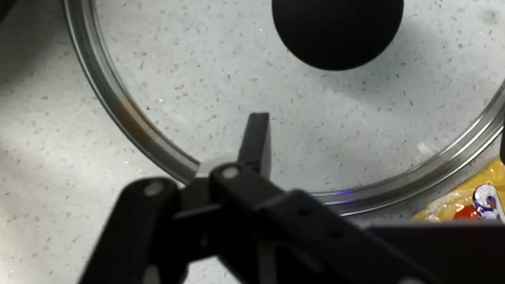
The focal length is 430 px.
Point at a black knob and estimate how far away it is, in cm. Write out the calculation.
Position in the image: (337, 4)
Edge pixels: (271, 3), (403, 3)
Apparent span = 403 - 271 = 132 px
Actual span: about 5.6 cm
Distance from the camera = focal length * actual span / apparent span = 430 * 5.6 / 132 = 18.2 cm
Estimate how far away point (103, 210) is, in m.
0.277
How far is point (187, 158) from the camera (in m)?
0.271
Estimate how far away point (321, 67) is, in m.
0.192
